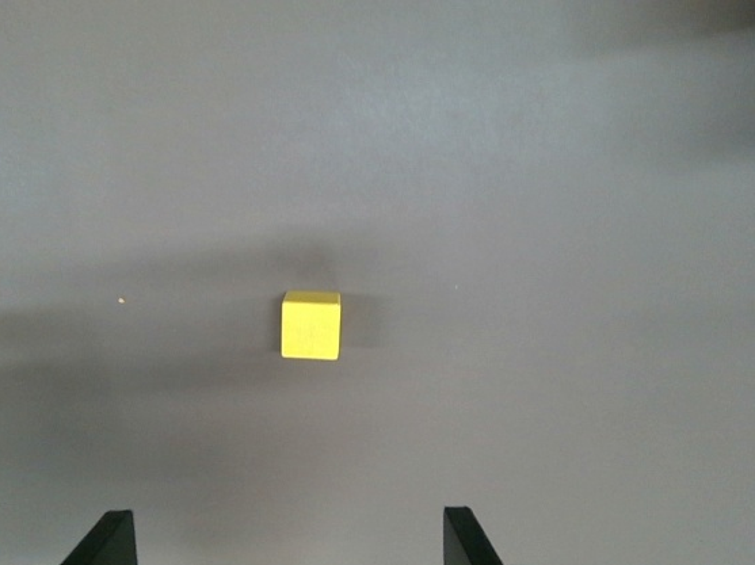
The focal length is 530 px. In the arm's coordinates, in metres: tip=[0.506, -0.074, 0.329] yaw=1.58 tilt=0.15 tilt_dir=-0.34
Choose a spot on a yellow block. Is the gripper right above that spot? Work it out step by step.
Yellow block: at (311, 312)
Going straight down, the gripper lands at: (326, 308)
Gap right in the image ≈ -0.012 m
Gap up in the image ≈ -0.003 m
Image right, in the arm's axes = (cos(yaw), sin(yaw)) = (cos(1.58), sin(1.58)) = (-0.009, 1.000)
Image up, in the arm's axes = (-sin(yaw), cos(yaw)) = (-1.000, -0.009)
Move = gap right × image right + gap up × image up = -0.012 × (-0.009, 1.000) + (-0.003) × (-1.000, -0.009) = (0.003, -0.012) m
Goal = tip + move = (0.506, -0.074) + (0.003, -0.012) = (0.509, -0.086) m
Length of the move = √(0.003² + (-0.012)²) = 0.012 m
Lined up (within 0.02 m)? 0.012 < 0.02, so yes
